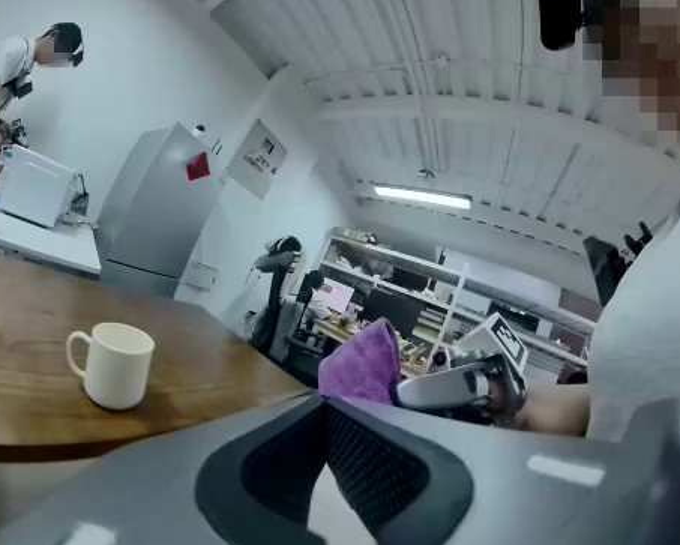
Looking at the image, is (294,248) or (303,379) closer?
(303,379)

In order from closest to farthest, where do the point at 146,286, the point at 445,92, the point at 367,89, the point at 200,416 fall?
1. the point at 200,416
2. the point at 146,286
3. the point at 445,92
4. the point at 367,89

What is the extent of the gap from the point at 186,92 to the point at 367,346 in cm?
242.6

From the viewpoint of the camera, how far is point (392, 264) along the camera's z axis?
12.476 ft

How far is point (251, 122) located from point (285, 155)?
57.5 centimetres

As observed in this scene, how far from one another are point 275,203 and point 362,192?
83.67 inches

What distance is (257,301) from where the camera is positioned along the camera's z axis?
2668mm

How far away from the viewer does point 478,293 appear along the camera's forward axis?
9.977 feet

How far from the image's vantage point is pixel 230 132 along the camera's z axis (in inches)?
69.25

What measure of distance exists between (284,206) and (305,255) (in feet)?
4.156

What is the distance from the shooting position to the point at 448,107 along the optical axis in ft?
5.878

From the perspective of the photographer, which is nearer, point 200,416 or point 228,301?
point 200,416

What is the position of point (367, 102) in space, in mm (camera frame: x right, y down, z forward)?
(325, -1896, 2224)

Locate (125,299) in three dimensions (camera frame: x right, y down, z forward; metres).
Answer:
(-0.642, 0.073, 0.511)

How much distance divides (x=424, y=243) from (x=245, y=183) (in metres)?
3.204

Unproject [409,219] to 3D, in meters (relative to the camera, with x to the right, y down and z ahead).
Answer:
(1.297, -0.990, 4.158)

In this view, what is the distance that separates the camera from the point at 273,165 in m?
2.303

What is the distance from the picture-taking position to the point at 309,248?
347.6 centimetres

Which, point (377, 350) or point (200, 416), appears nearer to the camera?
point (377, 350)

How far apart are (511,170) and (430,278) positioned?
1912mm

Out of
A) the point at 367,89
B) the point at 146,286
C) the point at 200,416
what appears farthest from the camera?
the point at 367,89

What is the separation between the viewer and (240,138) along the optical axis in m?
1.854

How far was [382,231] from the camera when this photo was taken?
4.416 metres
